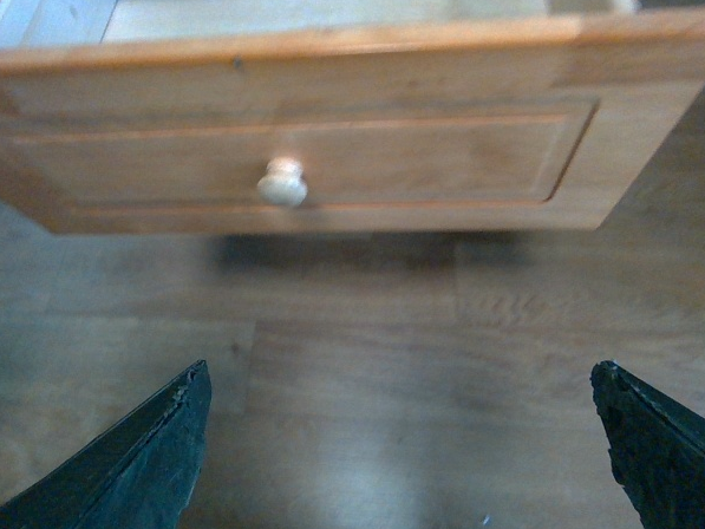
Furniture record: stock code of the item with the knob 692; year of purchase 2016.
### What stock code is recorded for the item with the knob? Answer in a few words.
Stock code 692

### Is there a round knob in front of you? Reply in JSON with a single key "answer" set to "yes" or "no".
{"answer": "yes"}

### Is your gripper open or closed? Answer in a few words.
It is open.

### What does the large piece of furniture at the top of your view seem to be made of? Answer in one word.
Wood

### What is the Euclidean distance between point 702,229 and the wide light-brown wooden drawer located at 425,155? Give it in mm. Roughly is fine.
502

